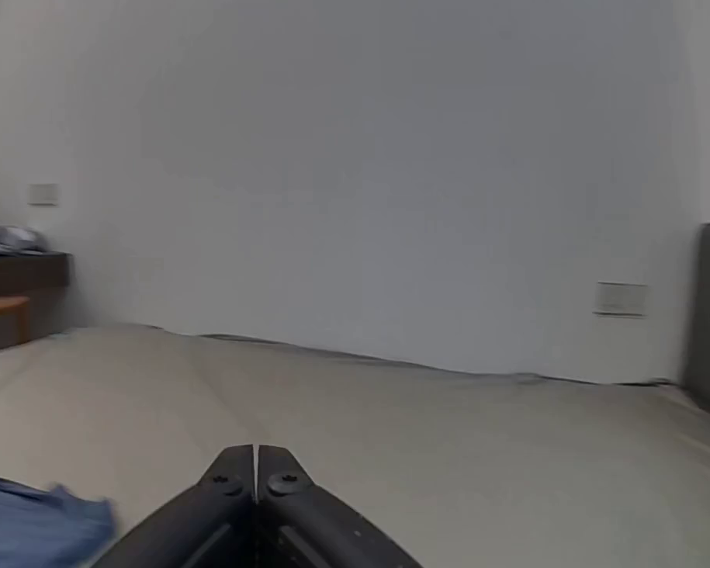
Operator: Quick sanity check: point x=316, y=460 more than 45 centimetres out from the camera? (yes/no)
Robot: Yes.
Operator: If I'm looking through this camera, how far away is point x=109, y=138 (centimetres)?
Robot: 144 centimetres.
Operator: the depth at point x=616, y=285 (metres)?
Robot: 1.22 metres.
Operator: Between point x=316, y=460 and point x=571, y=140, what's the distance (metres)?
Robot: 1.13 metres.
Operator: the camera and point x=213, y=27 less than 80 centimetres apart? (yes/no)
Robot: No.
